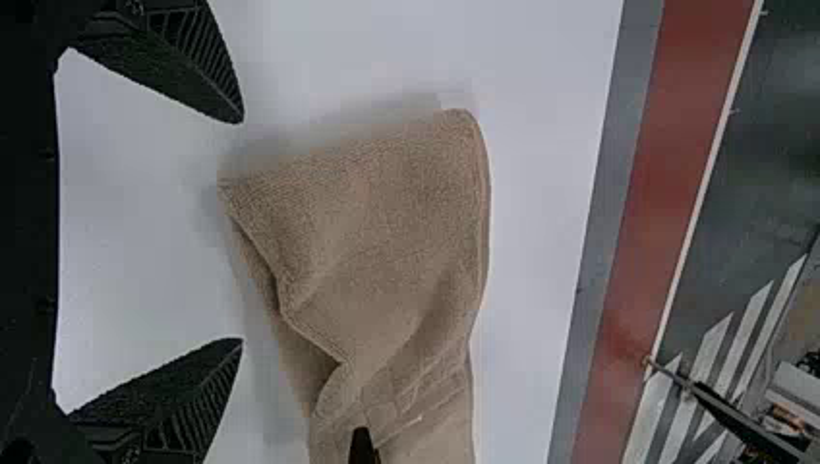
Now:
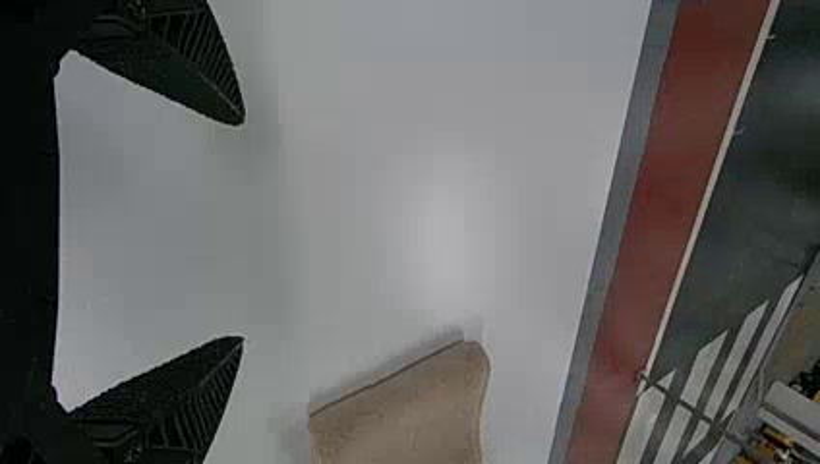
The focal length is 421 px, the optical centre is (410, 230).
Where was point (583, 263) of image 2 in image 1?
[574, 238]
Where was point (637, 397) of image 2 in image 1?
[644, 382]
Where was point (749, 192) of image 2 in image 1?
[748, 172]
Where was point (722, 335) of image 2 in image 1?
[727, 317]
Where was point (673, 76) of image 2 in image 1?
[666, 57]
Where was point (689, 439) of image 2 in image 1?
[699, 423]
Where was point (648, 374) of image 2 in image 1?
[655, 358]
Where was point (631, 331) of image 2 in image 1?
[635, 316]
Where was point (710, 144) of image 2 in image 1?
[707, 124]
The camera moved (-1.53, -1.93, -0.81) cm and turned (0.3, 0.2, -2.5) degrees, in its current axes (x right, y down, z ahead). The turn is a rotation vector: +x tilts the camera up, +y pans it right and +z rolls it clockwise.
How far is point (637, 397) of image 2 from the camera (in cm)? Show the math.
In image 1: (644, 382)
Lens distortion: small
With the camera's turn undone = (644, 382) rotated by (-0.3, -0.2, 2.5) degrees = (636, 394)
Shift in y = 394 − 397 = -3 px, too small to triangulate
Depth by eye ≈ 323.8 cm
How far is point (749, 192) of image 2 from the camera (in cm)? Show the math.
In image 1: (748, 172)
Lens distortion: small
With the camera's turn undone = (748, 172) rotated by (-0.3, -0.2, 2.5) degrees = (748, 189)
Shift in y = 189 − 192 = -3 px, too small to triangulate
Depth by eye ≈ 292.0 cm
